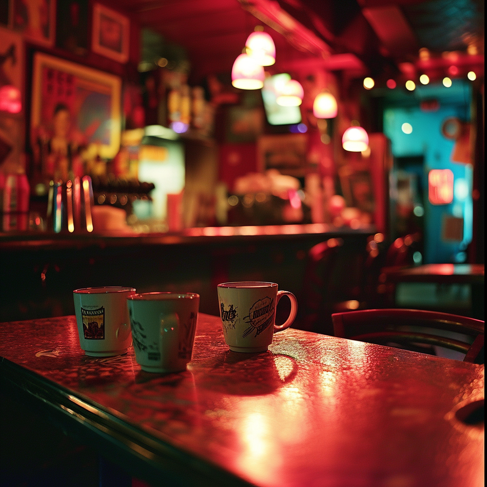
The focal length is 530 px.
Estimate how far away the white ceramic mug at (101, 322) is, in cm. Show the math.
Endpoints: (104, 287), (104, 356)
Real size ≈ 10.6 cm
Apparent size = 356 − 287 = 69 px
Distance = focal length × real size / apparent size = 530 × 10.6 / 69 = 81.4 cm
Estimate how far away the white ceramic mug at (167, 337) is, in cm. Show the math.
Endpoints: (163, 291), (163, 372)
Real size ≈ 10.8 cm
Apparent size = 372 − 291 = 81 px
Distance = focal length × real size / apparent size = 530 × 10.8 / 81 = 70.7 cm
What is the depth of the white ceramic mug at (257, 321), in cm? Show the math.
Endpoints: (219, 307), (297, 307)
Real size ≈ 12.4 cm
Apparent size = 297 − 219 = 78 px
Distance = focal length × real size / apparent size = 530 × 12.4 / 78 = 84.3 cm
